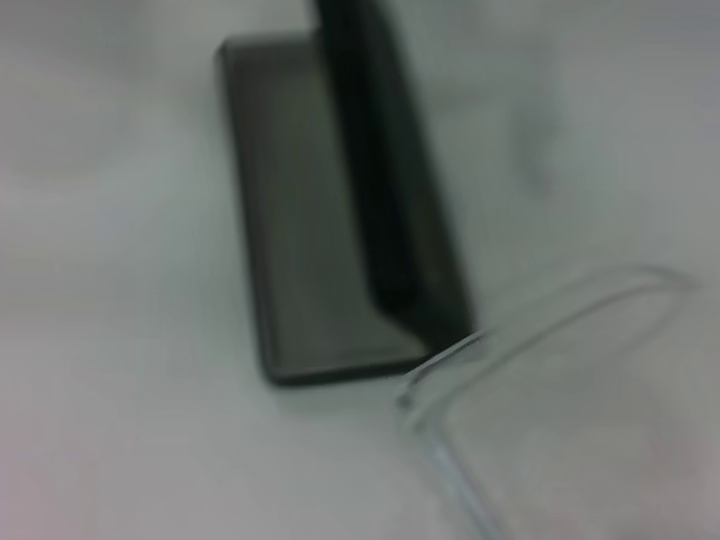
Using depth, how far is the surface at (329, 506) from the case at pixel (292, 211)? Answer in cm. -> around 12.2 centimetres
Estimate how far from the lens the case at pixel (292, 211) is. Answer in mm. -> around 364 millimetres
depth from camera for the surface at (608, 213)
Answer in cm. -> around 37.7 centimetres
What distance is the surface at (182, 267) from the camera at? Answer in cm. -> around 35.7 centimetres
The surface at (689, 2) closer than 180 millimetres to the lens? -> nope
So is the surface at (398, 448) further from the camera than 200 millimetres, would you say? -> yep
